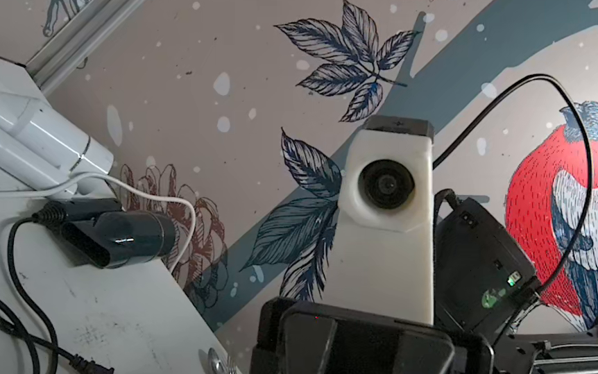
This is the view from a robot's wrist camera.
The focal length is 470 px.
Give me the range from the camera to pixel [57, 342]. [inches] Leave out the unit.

17.3

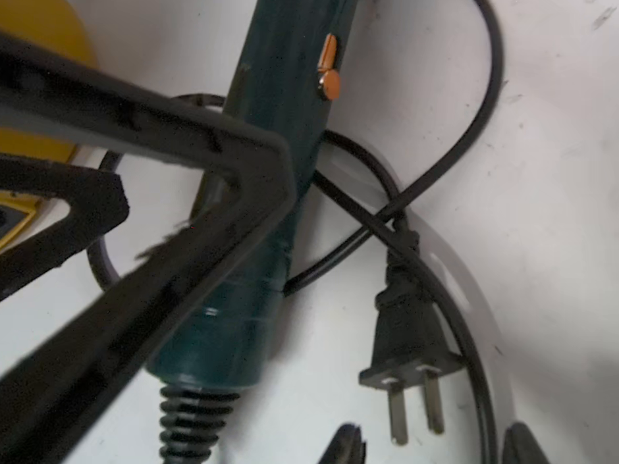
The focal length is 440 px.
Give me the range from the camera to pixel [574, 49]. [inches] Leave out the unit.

5.5

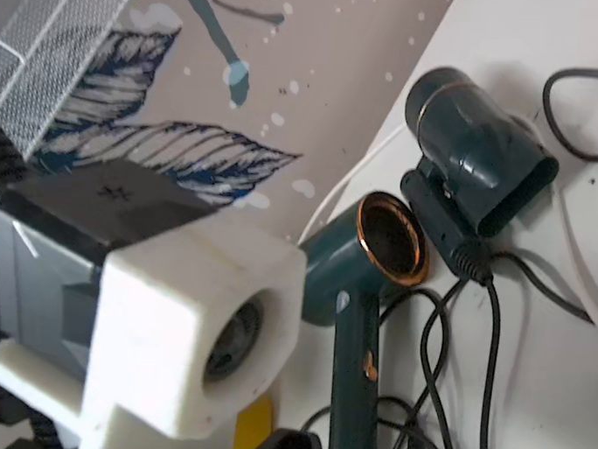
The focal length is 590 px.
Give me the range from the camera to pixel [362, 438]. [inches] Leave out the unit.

15.7

